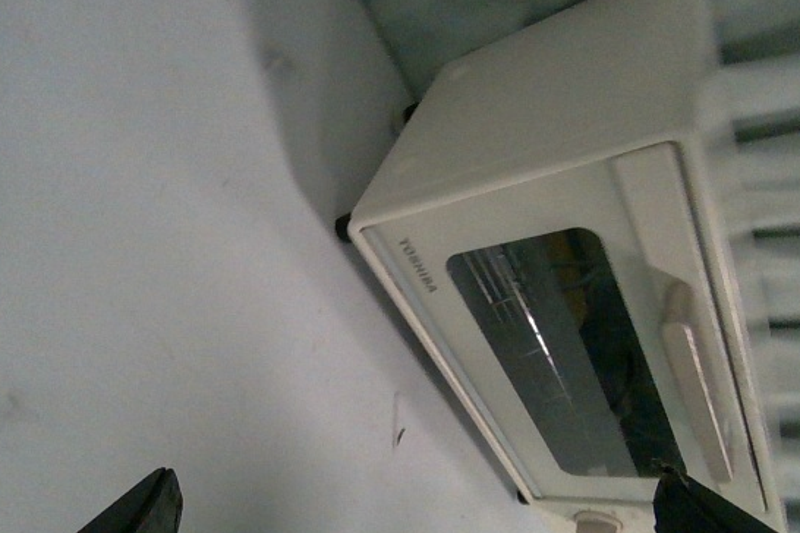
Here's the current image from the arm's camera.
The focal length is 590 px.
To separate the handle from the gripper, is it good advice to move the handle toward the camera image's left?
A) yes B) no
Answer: B) no
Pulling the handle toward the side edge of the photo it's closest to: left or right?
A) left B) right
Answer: B) right
